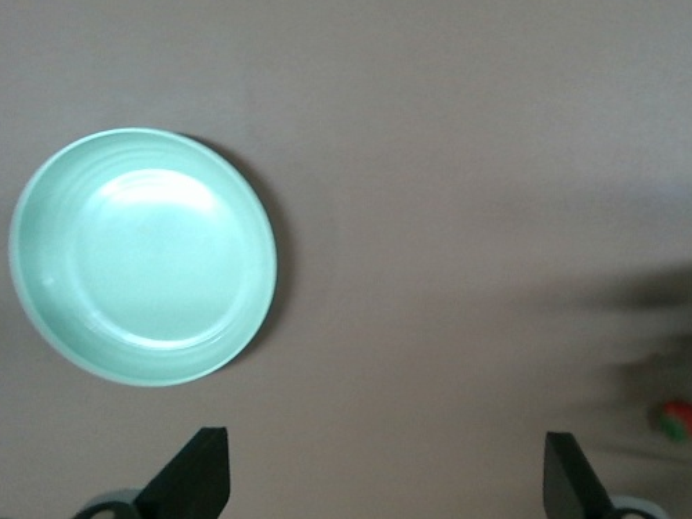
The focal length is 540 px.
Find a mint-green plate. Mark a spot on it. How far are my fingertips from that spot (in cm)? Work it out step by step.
Where the fingertips would meet: pixel (387, 462), depth: about 16.4 cm
Mint-green plate: pixel (144, 260), depth: about 42.5 cm
Forward = object depth - fingertip depth = 42.5 - 16.4 = 26.1 cm
Right of the fingertips: about -21.0 cm
Down from the fingertips: about -6.1 cm
Straight-line distance = sqrt(forward^2 + right^2 + down^2) = sqrt(26.1^2 + (-21.0)^2 + (-6.1)^2) = 34.1 cm
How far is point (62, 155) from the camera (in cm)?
39.0
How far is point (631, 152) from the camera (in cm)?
42.5
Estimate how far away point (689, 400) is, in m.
0.462
